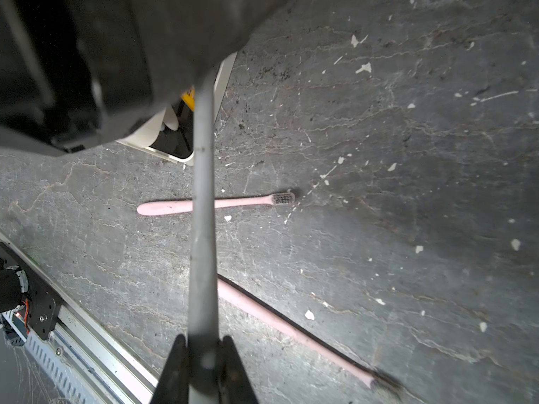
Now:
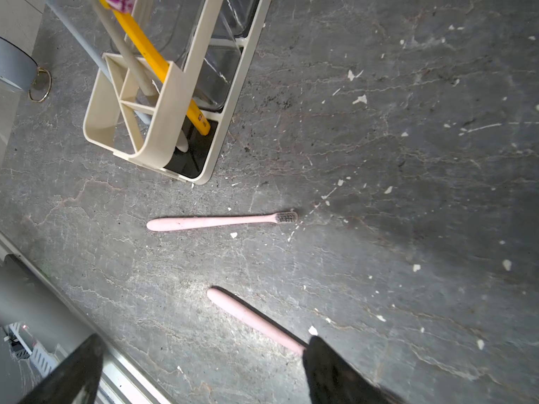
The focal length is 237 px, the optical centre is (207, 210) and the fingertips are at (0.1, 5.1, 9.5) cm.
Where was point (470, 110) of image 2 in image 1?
[484, 77]
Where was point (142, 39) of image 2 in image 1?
out of view
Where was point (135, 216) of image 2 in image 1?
[125, 200]
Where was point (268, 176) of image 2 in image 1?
[264, 155]
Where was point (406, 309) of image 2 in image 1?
[407, 292]
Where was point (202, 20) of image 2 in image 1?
out of view
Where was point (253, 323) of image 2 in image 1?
[248, 308]
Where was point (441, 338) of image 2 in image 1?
[442, 321]
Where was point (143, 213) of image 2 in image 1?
[133, 197]
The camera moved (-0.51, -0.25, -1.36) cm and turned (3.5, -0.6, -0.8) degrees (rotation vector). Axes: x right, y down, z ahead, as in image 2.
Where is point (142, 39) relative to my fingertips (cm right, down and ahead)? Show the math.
Same point in image 1: out of view, so can't triangulate
Depth: about 16.0 cm
Right of the camera: about -4.4 cm
Down from the camera: about -10.8 cm
From the fingertips = (right, down, depth) - fingertips = (-4.4, -10.8, 16.0) - (0.1, 5.1, 9.5) = (-4.5, -15.9, 6.5) cm
Between the fingers? no
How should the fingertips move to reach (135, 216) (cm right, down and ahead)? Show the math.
Same point in image 1: (125, 200)
Lens distortion: small
Without the rotation = (125, 200) rotated by (-3.5, 0.6, 0.8) degrees = (128, 213)
Shift in x = 128 - 135 = -7 px, too small to triangulate
Depth: about 32.4 cm
Right of the camera = (x - centre x) * depth / focal length = (135 - 207) * 32.4 / 237 = -9.8 cm
Down from the camera = (y - centre y) * depth / focal length = (216 - 210) * 32.4 / 237 = 0.8 cm
From the fingertips = (right, down, depth) - fingertips = (-9.8, 0.8, 32.4) - (0.1, 5.1, 9.5) = (-9.9, -4.3, 22.9) cm
Between the fingers? no
